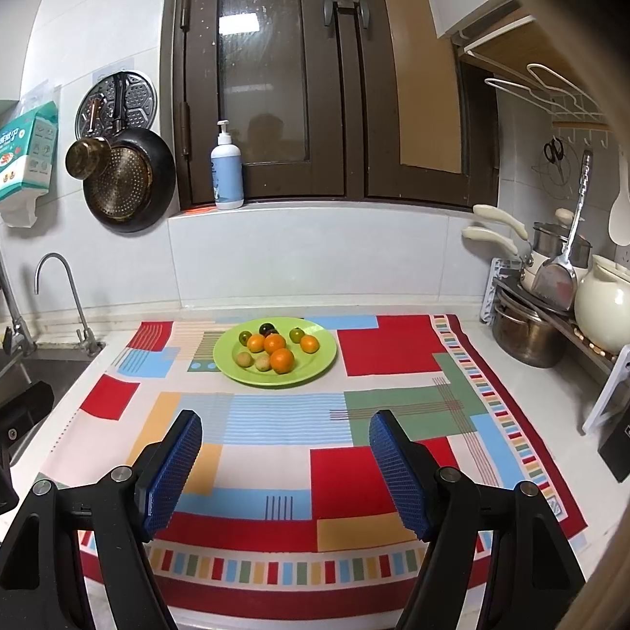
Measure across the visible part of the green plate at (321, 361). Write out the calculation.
True size: about 22.0 cm
Opposite edges: (212, 352), (337, 352)
Size in the image = 337 - 212 = 125 px
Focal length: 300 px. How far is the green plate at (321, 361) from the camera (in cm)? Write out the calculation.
Distance from the camera = focal length * true size / size in the image = 300 * 22.0 / 125 = 52.8 cm
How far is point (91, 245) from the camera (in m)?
0.566
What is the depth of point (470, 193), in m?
0.552
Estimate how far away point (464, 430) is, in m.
0.350
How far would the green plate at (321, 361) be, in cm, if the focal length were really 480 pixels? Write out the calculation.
Distance from the camera = focal length * true size / size in the image = 480 * 22.0 / 125 = 84.5 cm
